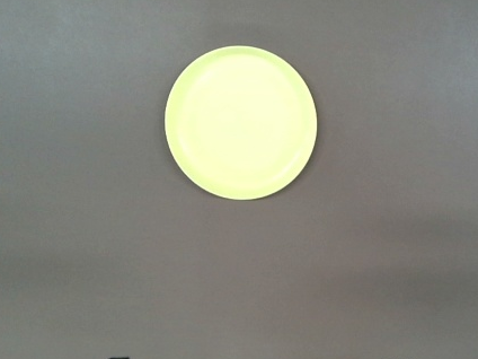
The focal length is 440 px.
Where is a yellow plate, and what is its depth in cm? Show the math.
Location: (239, 108)
Endpoints: (240, 46), (240, 199)
Span in pixels = 199 - 46 = 153 px
Actual span ~ 18.6 cm
Distance = focal length * actual span / span in pixels = 440 * 18.6 / 153 = 53.5 cm
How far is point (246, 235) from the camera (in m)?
0.585
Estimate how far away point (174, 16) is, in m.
0.515
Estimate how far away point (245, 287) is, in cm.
60.2
